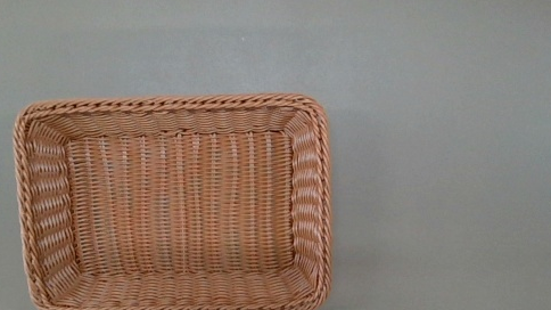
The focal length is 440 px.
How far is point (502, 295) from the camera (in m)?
0.567
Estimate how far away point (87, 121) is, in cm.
50.4
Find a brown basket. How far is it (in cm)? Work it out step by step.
Pixel: (35, 213)
Edge pixels: (20, 210), (331, 202)
Size in pixels = sqrt((331 - 20)**2 + (210 - 202)**2) = 311 px
Physical size ~ 34.3 cm
Depth = focal length * physical size / size in pixels = 440 * 34.3 / 311 = 48.5 cm
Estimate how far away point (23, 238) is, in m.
0.485
